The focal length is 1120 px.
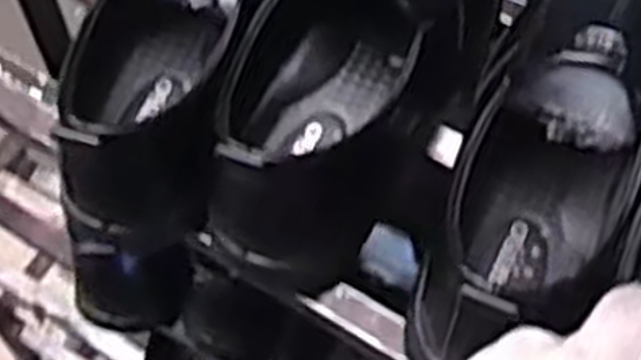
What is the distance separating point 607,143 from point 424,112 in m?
0.096

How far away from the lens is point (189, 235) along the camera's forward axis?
1.954 feet

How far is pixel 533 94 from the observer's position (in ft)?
1.894

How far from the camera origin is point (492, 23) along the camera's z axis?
63.5cm

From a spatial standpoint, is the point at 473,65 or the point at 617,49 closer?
the point at 617,49

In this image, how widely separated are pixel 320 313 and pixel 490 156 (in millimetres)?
119

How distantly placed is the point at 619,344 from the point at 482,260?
0.131m

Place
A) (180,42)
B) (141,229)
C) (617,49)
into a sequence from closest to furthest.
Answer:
(617,49)
(141,229)
(180,42)

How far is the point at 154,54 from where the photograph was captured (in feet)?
2.057

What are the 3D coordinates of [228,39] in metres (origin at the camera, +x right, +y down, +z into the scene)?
(-0.046, -0.070, 0.560)

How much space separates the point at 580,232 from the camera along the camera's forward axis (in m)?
0.557

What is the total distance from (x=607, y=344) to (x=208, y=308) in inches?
15.69

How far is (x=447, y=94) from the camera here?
60.4cm

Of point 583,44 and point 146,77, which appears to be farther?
point 146,77

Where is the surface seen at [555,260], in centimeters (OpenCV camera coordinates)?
(11.4, 3.9, 54.7)

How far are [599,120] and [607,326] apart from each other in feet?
0.488

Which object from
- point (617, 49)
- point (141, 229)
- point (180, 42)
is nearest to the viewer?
point (617, 49)

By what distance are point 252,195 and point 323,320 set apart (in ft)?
0.301

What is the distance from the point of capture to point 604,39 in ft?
1.717

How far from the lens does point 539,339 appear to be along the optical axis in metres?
0.421

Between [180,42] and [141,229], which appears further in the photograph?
[180,42]

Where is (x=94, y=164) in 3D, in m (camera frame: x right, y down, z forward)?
(-0.107, -0.008, 0.534)

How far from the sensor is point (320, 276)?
0.579 metres
